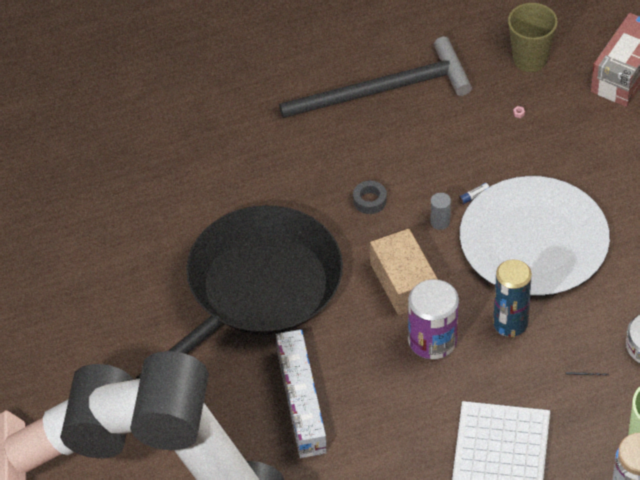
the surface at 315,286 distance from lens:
3.77 m
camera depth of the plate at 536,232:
3.82 m
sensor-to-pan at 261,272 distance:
3.79 m
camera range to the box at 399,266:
3.72 m
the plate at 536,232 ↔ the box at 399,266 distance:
0.24 m
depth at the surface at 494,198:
3.86 m
